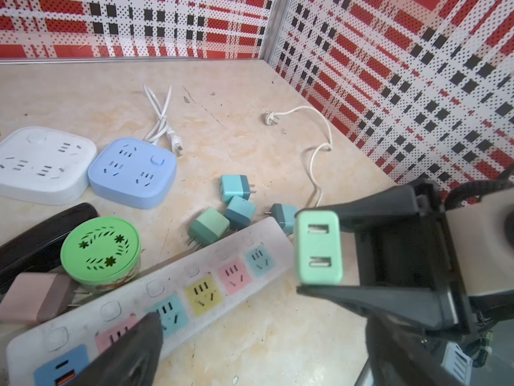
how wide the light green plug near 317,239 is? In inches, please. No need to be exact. 1 in
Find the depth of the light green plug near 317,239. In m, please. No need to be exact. 0.13 m
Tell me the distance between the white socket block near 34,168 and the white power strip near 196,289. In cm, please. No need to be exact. 24 cm
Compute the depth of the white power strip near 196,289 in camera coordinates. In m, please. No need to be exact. 0.26 m
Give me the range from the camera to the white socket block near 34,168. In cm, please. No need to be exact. 27 cm
